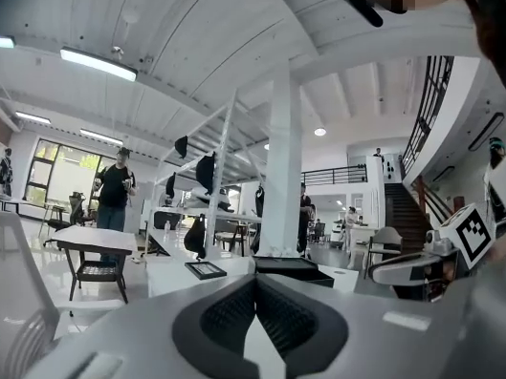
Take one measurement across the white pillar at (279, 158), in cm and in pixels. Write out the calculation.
True span ≈ 28.1 cm
Edge pixels: (268, 157), (300, 160)
Span in the image = √((300 - 268)² + (160 - 157)²) = 32 px
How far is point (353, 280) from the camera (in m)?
0.533
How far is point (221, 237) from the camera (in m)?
2.005
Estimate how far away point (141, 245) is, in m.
3.039
